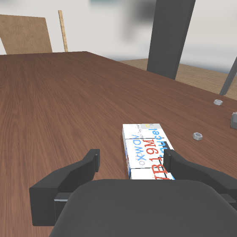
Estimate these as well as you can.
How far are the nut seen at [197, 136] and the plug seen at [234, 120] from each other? 0.102 meters
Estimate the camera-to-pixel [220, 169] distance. 0.185 meters
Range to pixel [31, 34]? 1.588 meters
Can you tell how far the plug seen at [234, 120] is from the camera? 0.265 meters
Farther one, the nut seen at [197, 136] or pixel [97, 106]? Pixel [97, 106]
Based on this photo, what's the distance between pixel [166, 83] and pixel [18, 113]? 0.452 meters
